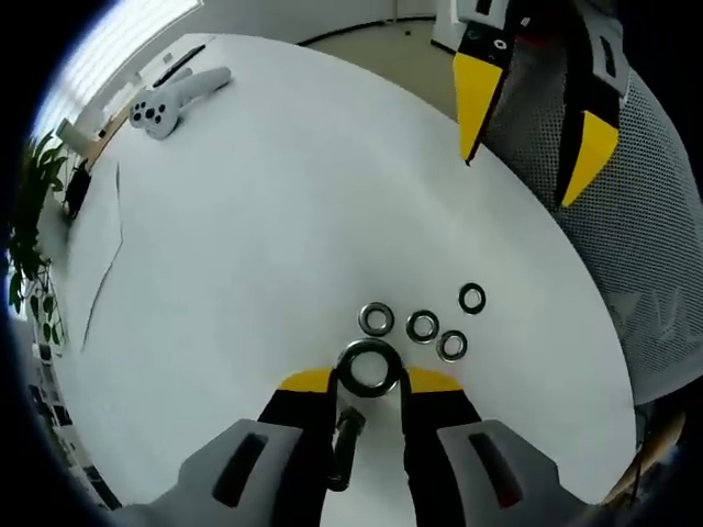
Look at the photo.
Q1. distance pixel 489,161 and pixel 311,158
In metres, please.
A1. Straight line: 0.136 m.

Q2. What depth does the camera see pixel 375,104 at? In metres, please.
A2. 0.163 m, roughly.

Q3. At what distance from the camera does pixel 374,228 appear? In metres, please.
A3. 0.140 m or so.

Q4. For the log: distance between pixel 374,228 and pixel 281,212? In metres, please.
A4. I'd say 0.062 m.

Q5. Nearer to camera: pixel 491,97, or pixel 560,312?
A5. It looks like pixel 491,97 is nearer.

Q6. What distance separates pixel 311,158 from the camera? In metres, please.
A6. Estimated at 0.153 m.

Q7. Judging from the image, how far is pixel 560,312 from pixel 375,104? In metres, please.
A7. Looks like 0.223 m.

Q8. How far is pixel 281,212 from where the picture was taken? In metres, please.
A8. I'd say 0.145 m.

